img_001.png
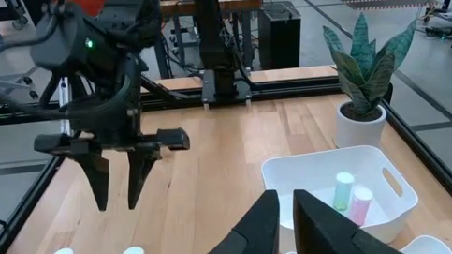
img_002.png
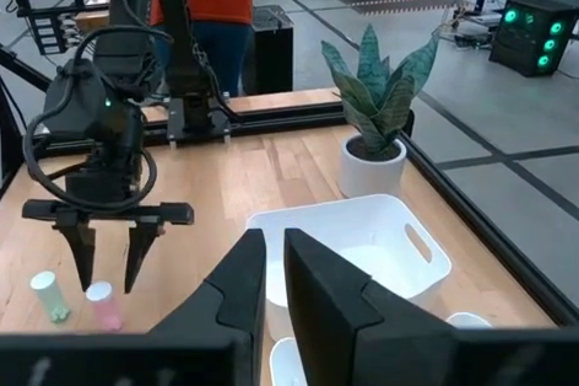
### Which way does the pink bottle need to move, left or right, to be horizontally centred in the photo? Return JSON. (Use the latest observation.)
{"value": "right"}

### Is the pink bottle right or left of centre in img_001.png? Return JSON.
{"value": "right"}

